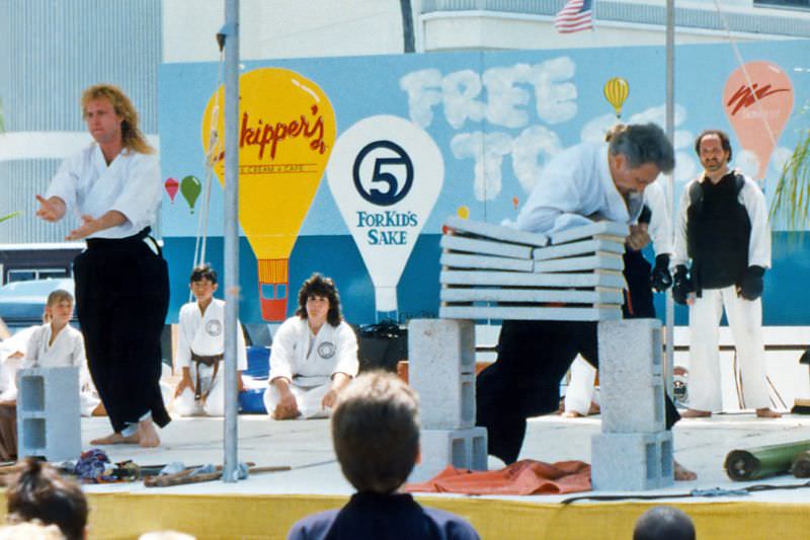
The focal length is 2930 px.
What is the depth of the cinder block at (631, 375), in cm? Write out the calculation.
Edges: (628, 319), (632, 433)
Actual size ≈ 33.4 cm
Size in the image = √((632 - 628)² + (433 - 319)²) = 114 px
Distance from the camera = focal length · actual size / size in the image = 2930 · 33.4 / 114 = 858.4 cm
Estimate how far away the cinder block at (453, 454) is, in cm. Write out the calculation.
Edges: (412, 472), (487, 467)
Actual size ≈ 23.3 cm
Size in the image = √((487 - 412)² + (472 - 467)²) = 75 px
Distance from the camera = focal length · actual size / size in the image = 2930 · 23.3 / 75 = 910.3 cm
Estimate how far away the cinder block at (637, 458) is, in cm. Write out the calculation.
Edges: (591, 461), (673, 461)
Actual size ≈ 23.9 cm
Size in the image = 673 - 591 = 82 px
Distance from the camera = focal length · actual size / size in the image = 2930 · 23.9 / 82 = 854.0 cm
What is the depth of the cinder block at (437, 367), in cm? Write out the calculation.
Edges: (441, 319), (441, 430)
Actual size ≈ 34.3 cm
Size in the image = 430 - 319 = 111 px
Distance from the camera = focal length · actual size / size in the image = 2930 · 34.3 / 111 = 905.4 cm
